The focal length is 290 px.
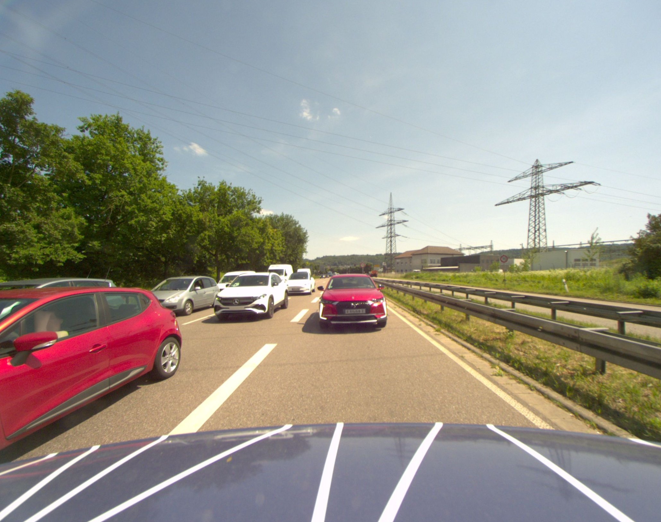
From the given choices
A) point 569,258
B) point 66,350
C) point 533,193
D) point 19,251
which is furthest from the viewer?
point 533,193

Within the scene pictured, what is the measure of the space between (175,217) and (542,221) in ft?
211

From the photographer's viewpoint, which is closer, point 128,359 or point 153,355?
point 128,359

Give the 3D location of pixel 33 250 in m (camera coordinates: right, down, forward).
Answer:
(-18.24, -0.58, 18.74)

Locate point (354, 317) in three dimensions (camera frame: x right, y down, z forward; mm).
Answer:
(615, 1439, 7252)

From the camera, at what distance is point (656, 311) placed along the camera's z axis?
496 inches

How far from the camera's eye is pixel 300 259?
77.6 metres

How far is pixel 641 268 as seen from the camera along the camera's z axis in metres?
21.9

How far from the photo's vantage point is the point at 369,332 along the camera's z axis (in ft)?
25.6

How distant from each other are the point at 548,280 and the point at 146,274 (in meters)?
43.1

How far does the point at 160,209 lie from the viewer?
2329cm

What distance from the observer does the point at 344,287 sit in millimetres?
10708

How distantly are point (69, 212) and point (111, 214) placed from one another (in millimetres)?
3615

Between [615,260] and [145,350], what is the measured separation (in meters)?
102

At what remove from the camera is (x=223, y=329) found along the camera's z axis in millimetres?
9032

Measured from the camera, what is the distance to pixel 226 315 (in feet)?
31.0

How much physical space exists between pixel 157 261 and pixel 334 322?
38.9 meters

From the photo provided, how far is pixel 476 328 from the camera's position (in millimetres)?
7265

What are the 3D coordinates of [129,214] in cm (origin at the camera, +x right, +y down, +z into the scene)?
(-1468, -332, 2213)

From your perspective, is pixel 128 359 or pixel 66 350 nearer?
pixel 66 350

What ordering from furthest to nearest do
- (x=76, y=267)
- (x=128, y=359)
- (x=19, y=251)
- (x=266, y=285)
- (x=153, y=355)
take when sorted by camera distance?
(x=76, y=267)
(x=19, y=251)
(x=266, y=285)
(x=153, y=355)
(x=128, y=359)

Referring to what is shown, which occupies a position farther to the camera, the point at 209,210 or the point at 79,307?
the point at 209,210

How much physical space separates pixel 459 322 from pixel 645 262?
25.5 metres
